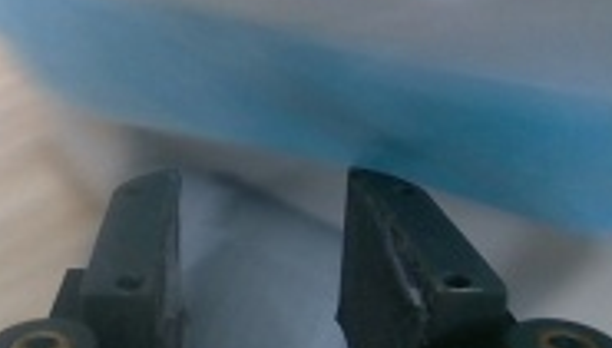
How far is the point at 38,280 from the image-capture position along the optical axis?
0.475ft

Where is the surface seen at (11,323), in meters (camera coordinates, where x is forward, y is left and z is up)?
(0.137, 0.059, -0.030)

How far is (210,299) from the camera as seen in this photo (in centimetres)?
14.5

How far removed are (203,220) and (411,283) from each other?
8.6 centimetres

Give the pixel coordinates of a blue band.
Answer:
[421,120]

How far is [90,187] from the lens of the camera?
16.3cm

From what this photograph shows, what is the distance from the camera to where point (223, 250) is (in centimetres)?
15.8

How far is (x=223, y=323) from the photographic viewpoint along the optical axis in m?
0.141

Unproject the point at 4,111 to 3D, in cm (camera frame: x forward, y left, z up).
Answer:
(16.9, 7.5, 1.6)

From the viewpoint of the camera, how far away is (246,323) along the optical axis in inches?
5.59

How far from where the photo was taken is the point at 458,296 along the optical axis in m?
0.077

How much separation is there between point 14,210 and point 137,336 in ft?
0.311

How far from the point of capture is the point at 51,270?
0.147m

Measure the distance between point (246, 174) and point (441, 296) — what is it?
0.311 ft

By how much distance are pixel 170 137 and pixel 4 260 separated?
0.154 ft
